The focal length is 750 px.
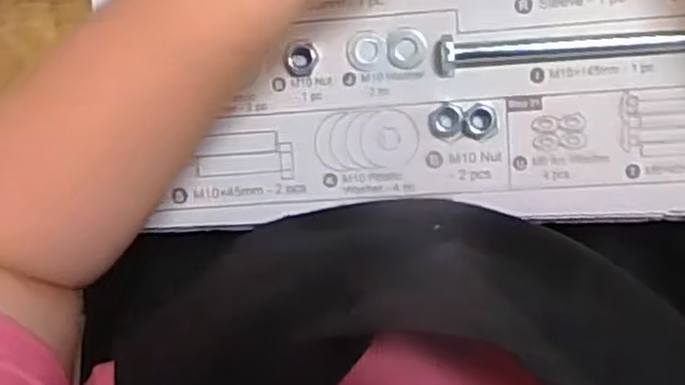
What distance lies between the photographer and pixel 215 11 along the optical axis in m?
0.29

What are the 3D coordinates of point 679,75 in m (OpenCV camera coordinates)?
(0.165, -0.057, 0.369)

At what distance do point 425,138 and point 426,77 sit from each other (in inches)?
1.23

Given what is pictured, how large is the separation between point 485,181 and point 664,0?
0.402ft

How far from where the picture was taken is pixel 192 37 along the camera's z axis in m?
0.29

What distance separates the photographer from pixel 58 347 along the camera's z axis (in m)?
0.30

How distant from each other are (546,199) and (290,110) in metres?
0.14

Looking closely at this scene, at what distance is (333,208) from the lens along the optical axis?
386mm

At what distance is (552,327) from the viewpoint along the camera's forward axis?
0.863ft

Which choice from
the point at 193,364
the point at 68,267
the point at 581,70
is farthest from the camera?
the point at 581,70

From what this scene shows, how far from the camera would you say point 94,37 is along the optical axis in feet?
0.94

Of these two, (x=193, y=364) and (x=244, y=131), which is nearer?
(x=193, y=364)

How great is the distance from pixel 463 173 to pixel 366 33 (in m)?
0.09

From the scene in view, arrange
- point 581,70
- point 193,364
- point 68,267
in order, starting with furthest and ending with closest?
point 581,70 > point 68,267 > point 193,364

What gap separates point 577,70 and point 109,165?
0.754 ft

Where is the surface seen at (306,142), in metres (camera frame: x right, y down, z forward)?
(-0.019, -0.026, 0.391)

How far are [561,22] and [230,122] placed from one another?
174 mm

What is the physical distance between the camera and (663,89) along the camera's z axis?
0.37m

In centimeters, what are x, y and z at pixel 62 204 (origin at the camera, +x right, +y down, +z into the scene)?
(-10.7, 0.5, 28.7)

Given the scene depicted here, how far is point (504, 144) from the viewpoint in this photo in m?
0.38

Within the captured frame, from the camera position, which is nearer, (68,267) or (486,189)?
(68,267)

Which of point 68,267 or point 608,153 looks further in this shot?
point 608,153

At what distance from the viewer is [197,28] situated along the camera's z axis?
0.941ft
